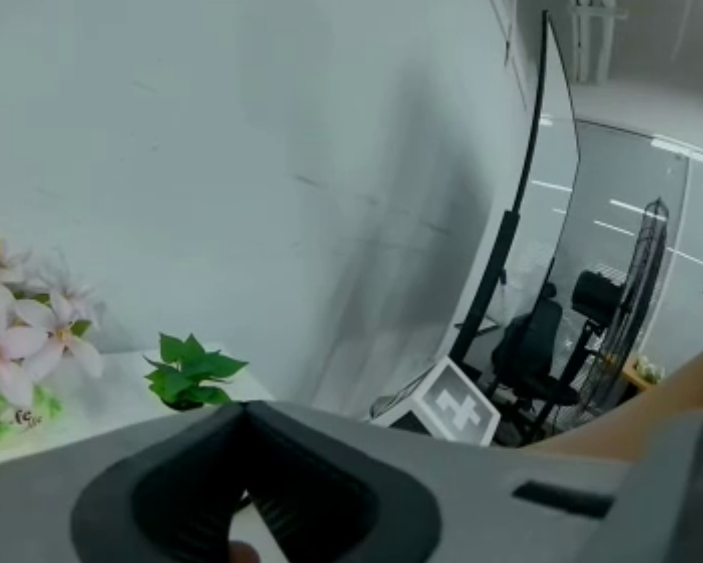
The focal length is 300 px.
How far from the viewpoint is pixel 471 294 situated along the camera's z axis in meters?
2.161

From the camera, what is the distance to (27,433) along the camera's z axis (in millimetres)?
155

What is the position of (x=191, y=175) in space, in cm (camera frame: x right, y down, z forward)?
(-22.5, -15.7, 38.2)

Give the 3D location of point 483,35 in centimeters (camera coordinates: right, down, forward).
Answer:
(64.6, -100.5, 111.6)

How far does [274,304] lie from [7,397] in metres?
0.537

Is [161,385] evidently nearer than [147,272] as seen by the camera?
Yes

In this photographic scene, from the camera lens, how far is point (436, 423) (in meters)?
0.193

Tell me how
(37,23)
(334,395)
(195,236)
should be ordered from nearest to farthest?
(37,23) → (195,236) → (334,395)

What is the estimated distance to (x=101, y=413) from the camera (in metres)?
0.243

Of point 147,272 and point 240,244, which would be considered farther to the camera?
point 240,244

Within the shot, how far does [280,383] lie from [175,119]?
0.672m

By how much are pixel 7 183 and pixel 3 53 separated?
0.157 m

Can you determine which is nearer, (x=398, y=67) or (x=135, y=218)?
(x=135, y=218)

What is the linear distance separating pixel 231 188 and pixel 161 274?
18.2 centimetres

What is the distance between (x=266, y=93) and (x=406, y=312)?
1041 millimetres

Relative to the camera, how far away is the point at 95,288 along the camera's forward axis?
31.7cm

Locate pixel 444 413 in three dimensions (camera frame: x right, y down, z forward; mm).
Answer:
(64, 85, 203)

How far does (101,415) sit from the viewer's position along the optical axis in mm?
241

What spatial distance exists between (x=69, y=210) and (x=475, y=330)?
0.888 metres

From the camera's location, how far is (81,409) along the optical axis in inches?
8.97

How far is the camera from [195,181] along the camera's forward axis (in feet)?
1.281

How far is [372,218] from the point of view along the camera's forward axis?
0.822 metres

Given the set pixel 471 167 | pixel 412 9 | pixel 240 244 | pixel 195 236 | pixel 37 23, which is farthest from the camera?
pixel 471 167
